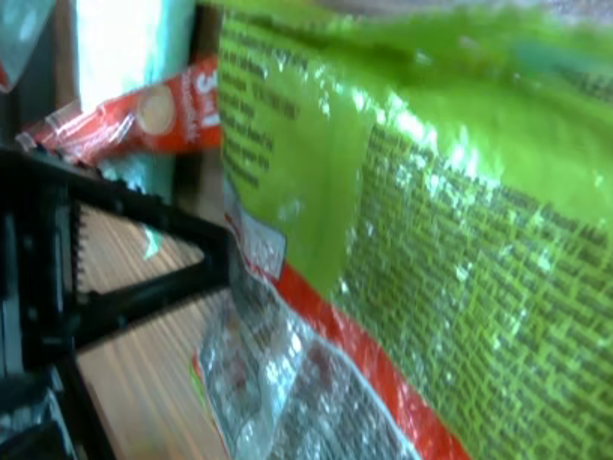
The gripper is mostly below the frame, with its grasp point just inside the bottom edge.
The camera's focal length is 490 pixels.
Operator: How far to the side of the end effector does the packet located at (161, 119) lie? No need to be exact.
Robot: My estimate is 4 cm to the left.
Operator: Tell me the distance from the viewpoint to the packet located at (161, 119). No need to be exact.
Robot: Somewhere near 16 cm.
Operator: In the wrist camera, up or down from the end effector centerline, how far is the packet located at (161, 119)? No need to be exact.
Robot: A correction of 5 cm up.
